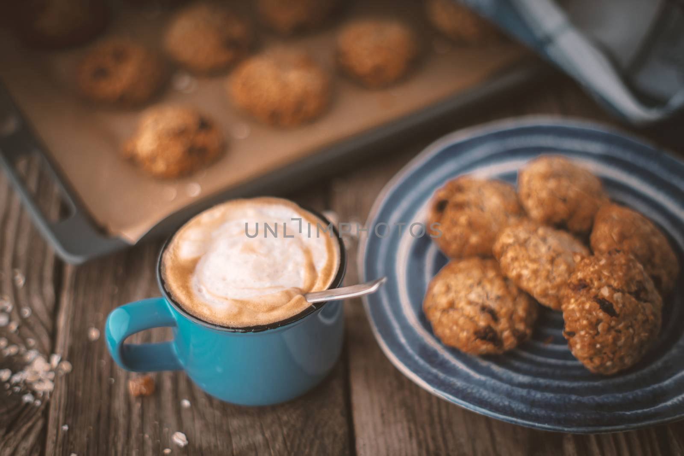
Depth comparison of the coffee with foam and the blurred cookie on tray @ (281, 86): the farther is the blurred cookie on tray.
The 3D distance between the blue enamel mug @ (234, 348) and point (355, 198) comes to 18 cm.
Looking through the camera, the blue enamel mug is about 33 cm away.
